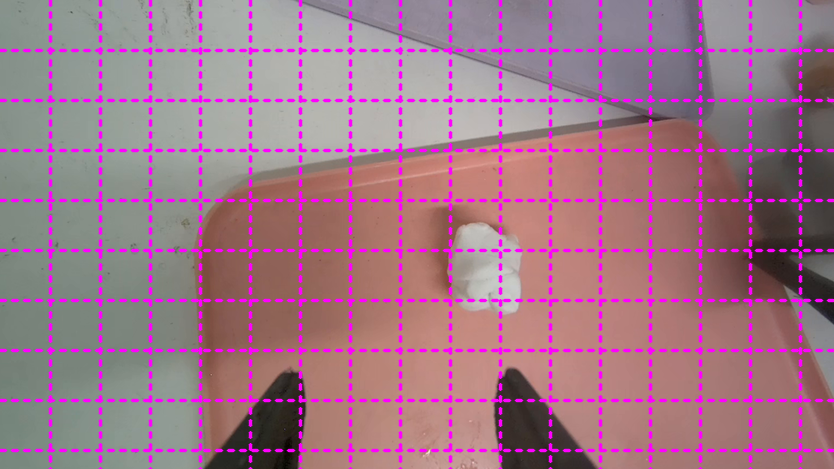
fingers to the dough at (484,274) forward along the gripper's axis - 3.8 in.
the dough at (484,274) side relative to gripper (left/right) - Right.
